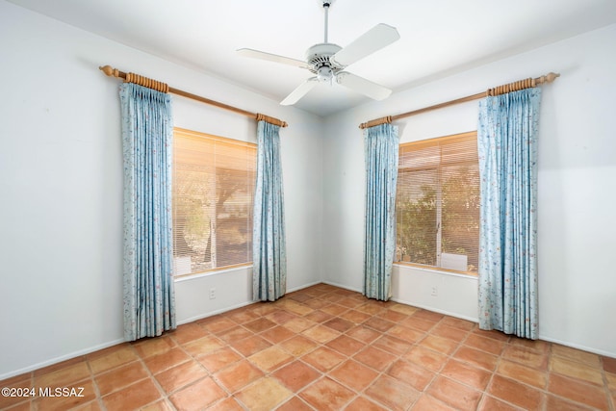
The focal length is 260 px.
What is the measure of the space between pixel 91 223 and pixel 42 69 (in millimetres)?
1314

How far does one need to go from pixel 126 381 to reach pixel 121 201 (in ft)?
5.02

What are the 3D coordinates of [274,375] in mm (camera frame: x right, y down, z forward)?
(-259, 1327, 2014)

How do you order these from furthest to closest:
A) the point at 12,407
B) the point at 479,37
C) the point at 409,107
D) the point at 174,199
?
the point at 409,107 → the point at 174,199 → the point at 479,37 → the point at 12,407

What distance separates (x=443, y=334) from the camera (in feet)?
8.79

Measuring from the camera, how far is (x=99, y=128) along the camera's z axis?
7.80 feet

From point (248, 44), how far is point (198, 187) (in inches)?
64.0

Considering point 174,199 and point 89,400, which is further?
point 174,199

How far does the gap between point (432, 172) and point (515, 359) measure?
6.76 feet

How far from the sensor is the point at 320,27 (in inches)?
88.0

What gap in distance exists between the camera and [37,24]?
6.86ft

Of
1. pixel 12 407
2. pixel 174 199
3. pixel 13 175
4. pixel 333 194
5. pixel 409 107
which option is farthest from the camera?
pixel 333 194

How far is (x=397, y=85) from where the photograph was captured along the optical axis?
11.1 feet

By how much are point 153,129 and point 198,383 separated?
231 cm

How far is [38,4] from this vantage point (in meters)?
2.01

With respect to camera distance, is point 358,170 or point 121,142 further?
point 358,170

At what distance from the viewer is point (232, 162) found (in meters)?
3.38

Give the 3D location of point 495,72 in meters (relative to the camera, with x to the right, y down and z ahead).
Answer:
(2.03, -1.44, 2.80)

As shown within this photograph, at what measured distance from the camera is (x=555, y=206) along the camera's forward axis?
2477mm

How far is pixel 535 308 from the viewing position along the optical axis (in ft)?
8.20

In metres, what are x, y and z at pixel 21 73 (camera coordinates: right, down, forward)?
(-2.25, -1.04, 2.03)

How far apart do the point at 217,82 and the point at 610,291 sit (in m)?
4.47

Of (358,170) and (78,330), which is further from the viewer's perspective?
(358,170)
